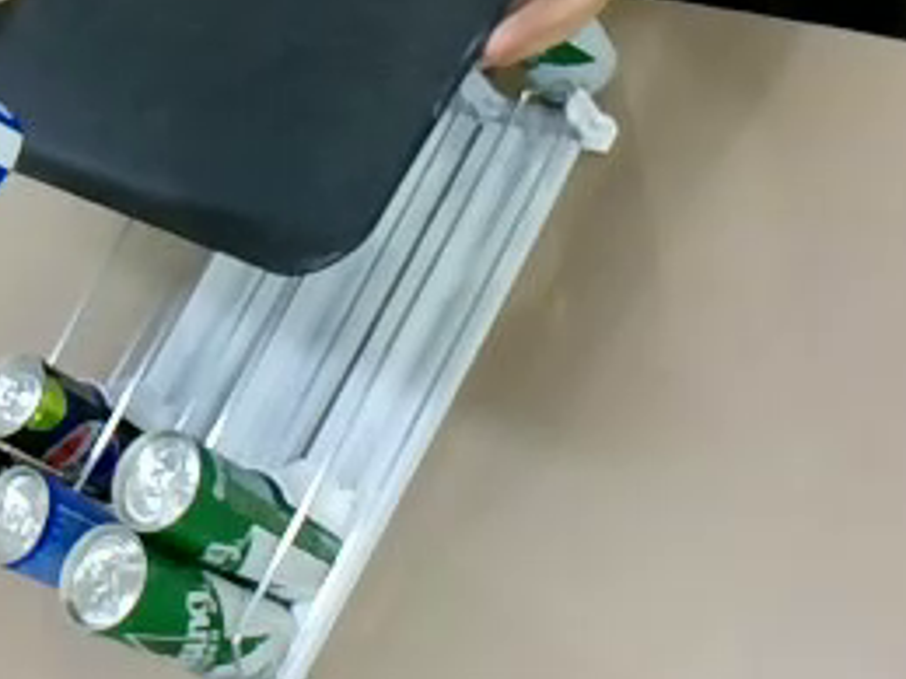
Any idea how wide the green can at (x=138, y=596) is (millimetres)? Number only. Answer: 46
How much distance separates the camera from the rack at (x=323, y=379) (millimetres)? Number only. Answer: 737
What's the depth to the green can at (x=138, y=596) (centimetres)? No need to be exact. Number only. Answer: 57
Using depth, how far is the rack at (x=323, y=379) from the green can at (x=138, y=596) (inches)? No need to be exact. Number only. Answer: 8
